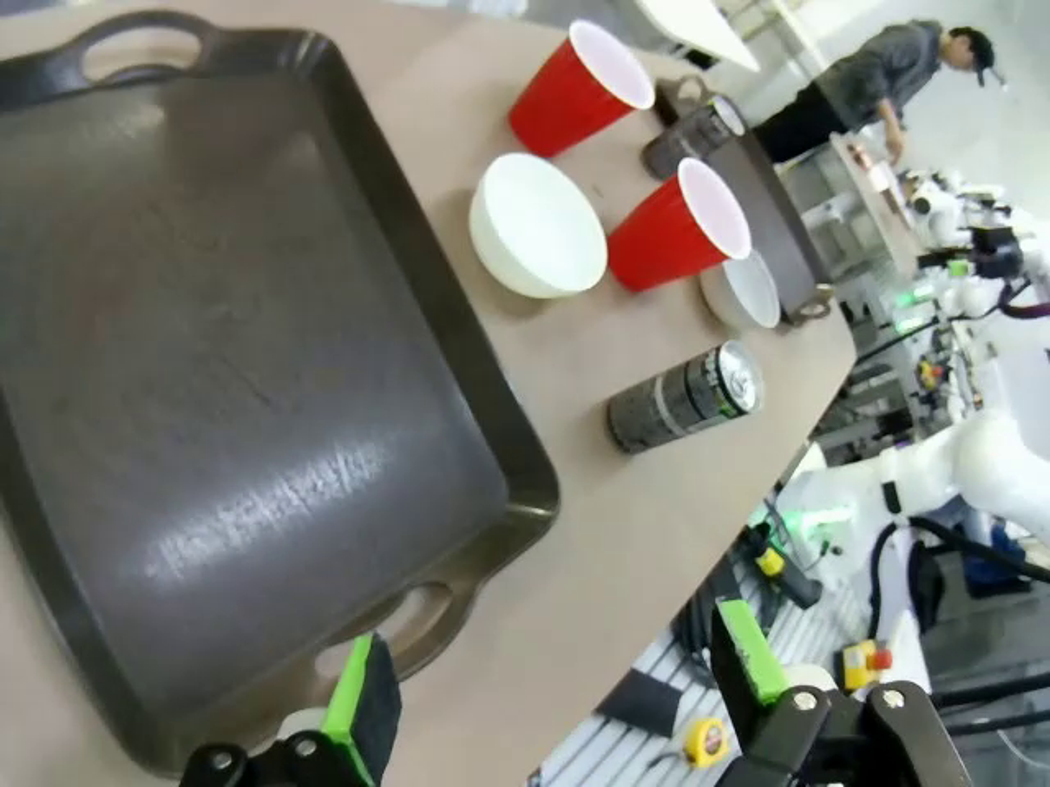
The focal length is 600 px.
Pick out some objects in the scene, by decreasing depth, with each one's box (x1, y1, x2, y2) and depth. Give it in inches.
dark brown tray: [655, 75, 832, 323]; 34.5 in
white bowl: [699, 252, 781, 330]; 23.7 in
black beverage can: [641, 95, 746, 180]; 23.3 in
red plastic cup: [609, 157, 751, 292]; 17.5 in
red plastic cup: [509, 20, 655, 157]; 16.8 in
white bowl: [469, 152, 607, 298]; 15.7 in
black beverage can: [607, 341, 765, 454]; 14.6 in
dark brown tray: [0, 11, 558, 772]; 11.1 in

